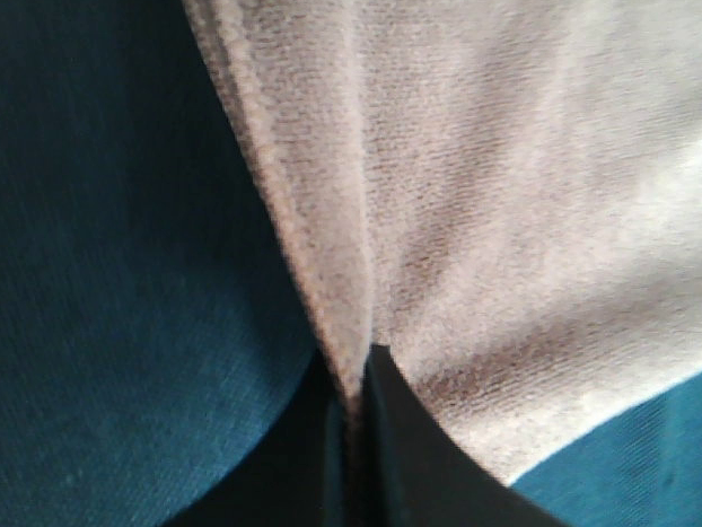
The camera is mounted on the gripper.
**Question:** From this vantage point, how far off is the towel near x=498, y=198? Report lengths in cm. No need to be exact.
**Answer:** Somewhere near 15 centimetres.

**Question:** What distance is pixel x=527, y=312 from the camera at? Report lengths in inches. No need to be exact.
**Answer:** 7 inches, roughly.

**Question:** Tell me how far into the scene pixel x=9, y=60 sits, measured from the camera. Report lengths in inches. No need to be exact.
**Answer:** Depth: 4 inches.

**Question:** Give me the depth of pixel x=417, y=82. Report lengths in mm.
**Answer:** Its depth is about 133 millimetres.

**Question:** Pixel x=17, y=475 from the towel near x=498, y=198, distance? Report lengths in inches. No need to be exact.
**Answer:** Approximately 5 inches.

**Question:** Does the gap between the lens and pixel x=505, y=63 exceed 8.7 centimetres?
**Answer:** yes

